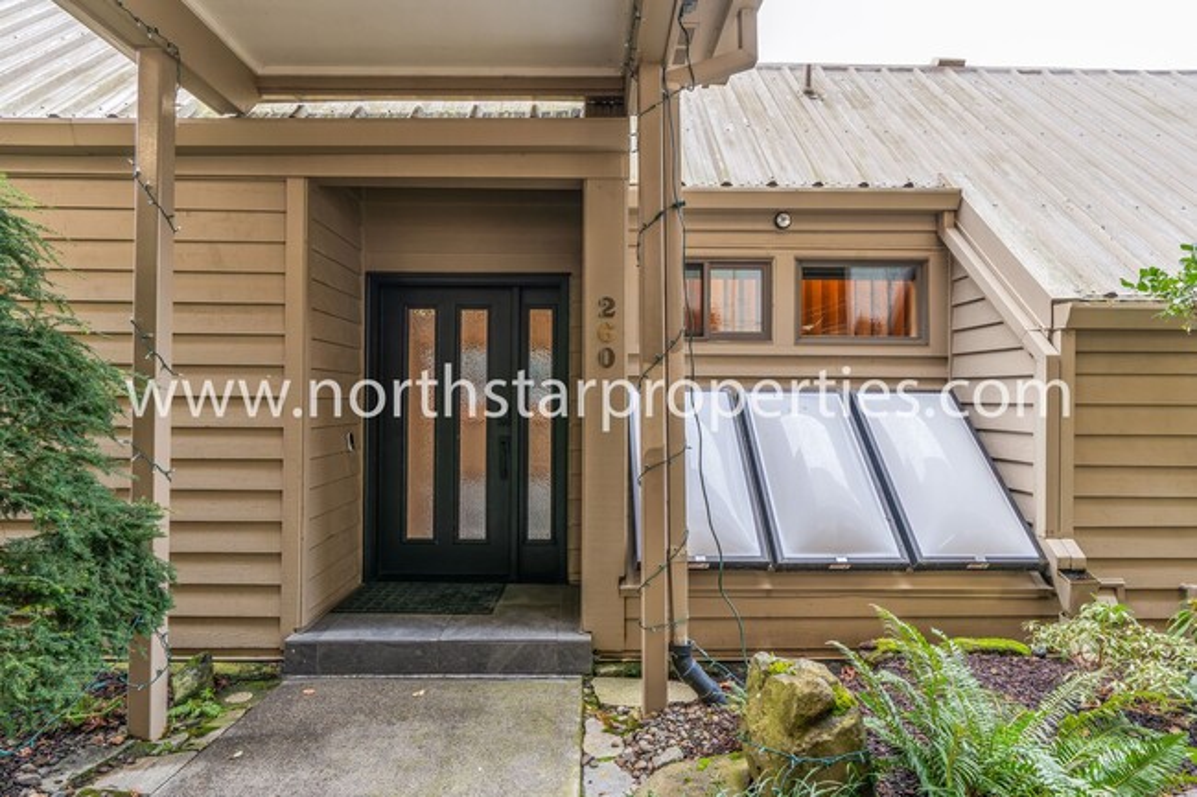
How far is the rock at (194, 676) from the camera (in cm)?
284.2
